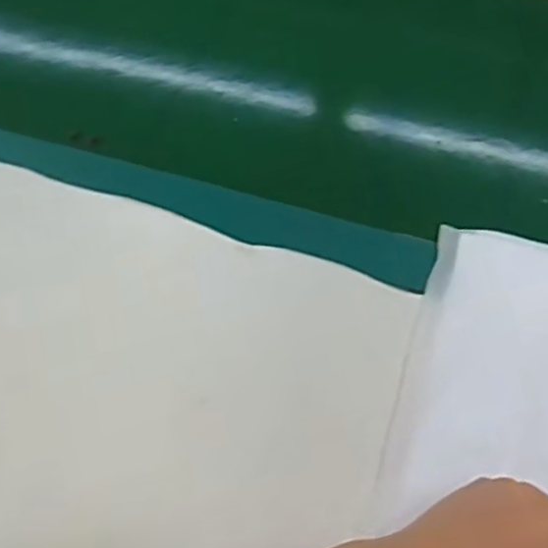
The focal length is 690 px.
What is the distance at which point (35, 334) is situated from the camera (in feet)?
1.57

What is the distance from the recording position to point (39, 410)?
463 millimetres

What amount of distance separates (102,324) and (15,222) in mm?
99

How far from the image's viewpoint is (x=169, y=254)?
48.4cm

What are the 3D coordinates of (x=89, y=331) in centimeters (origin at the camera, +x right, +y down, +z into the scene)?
(-11.9, 3.3, 47.7)

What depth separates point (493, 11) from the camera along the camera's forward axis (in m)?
0.57

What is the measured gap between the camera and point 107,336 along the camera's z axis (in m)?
0.48

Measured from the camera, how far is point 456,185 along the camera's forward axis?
602 millimetres

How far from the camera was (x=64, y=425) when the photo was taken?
461 mm

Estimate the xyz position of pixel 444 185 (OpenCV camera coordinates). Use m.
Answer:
(0.154, -0.082, 0.606)

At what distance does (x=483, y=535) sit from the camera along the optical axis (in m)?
0.34

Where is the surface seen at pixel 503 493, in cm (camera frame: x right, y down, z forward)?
(11.4, 10.4, 35.6)

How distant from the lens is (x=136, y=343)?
47.5cm

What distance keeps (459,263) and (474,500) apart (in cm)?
16.2
